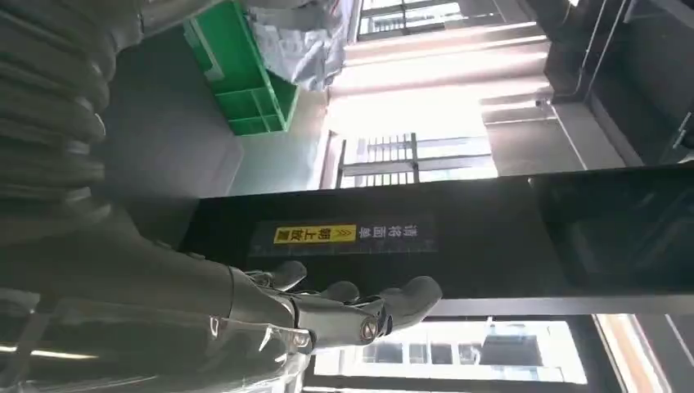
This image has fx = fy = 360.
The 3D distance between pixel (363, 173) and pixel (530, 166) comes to 1.50 m.
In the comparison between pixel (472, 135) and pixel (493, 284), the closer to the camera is pixel (493, 284).
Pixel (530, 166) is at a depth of 2.77 m.
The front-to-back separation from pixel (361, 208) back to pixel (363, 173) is 3.17 m.
